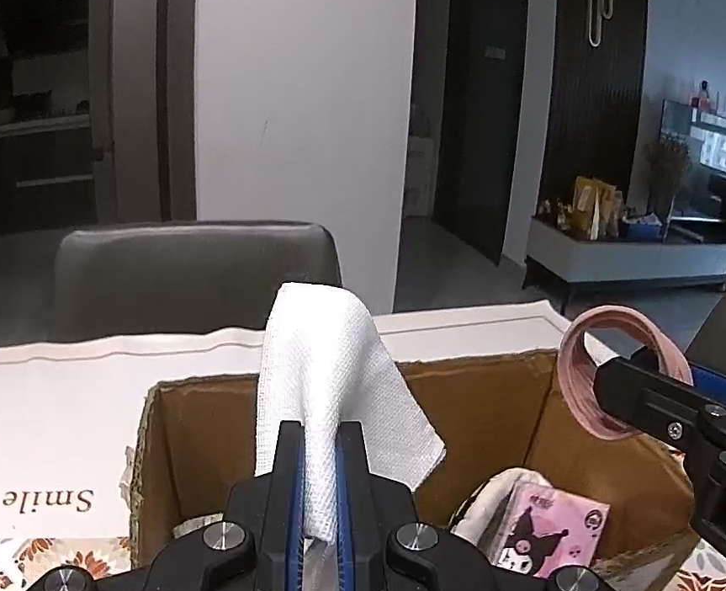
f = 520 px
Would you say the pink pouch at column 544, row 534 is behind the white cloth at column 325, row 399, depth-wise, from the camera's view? yep
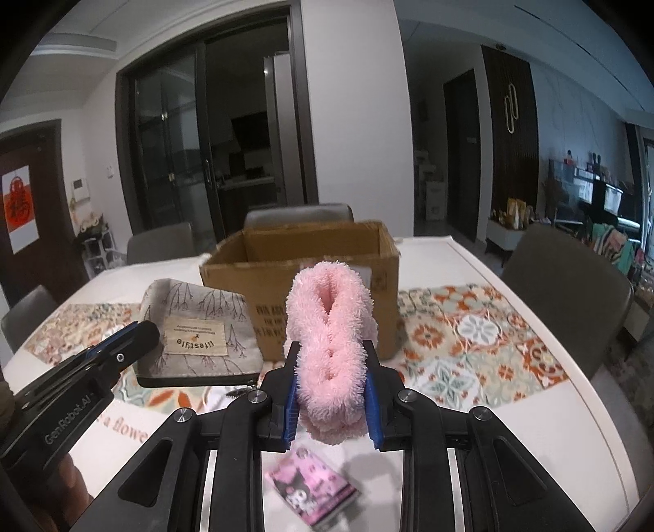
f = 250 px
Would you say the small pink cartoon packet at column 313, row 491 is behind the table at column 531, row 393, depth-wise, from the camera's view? nope
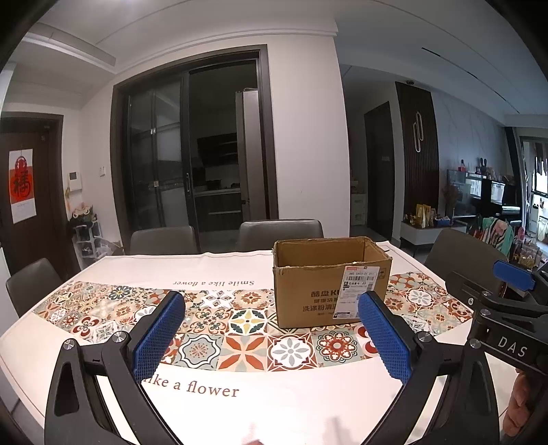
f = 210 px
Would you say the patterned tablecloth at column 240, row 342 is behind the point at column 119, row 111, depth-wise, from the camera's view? nope
